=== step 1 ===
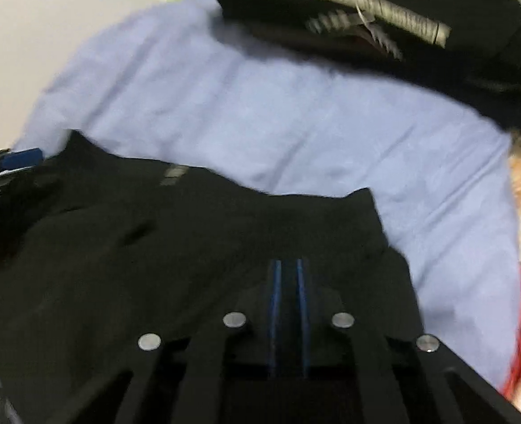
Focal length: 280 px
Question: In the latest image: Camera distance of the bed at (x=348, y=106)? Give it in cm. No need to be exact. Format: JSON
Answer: {"result_cm": 25}

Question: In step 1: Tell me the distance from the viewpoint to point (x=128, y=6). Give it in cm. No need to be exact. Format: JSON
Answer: {"result_cm": 70}

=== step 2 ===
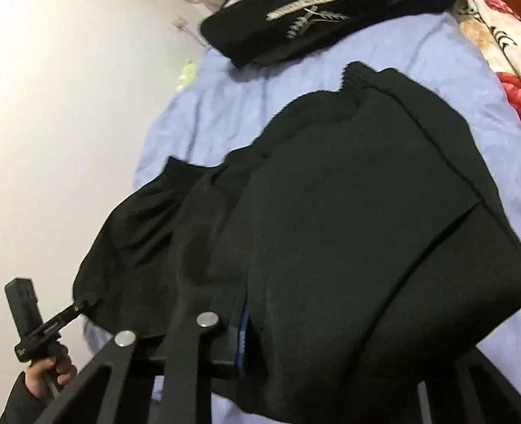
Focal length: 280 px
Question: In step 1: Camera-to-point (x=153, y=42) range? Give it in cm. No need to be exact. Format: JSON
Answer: {"result_cm": 36}

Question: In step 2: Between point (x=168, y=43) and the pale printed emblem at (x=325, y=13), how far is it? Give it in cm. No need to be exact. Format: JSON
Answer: {"result_cm": 122}

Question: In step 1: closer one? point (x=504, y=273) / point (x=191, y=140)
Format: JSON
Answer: {"result": "point (x=504, y=273)"}

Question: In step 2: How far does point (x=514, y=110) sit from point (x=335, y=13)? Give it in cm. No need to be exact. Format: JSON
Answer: {"result_cm": 33}

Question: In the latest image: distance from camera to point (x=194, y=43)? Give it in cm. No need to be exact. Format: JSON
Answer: {"result_cm": 137}

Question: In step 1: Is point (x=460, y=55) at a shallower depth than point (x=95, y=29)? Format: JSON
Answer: {"result": true}

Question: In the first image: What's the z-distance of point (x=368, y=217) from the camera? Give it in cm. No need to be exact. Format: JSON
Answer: {"result_cm": 17}

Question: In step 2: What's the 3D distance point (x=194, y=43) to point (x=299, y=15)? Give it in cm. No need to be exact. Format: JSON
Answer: {"result_cm": 128}

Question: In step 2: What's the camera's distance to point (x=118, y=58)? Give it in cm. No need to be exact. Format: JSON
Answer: {"result_cm": 99}

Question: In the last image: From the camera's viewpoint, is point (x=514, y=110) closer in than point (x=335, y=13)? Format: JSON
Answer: {"result": true}

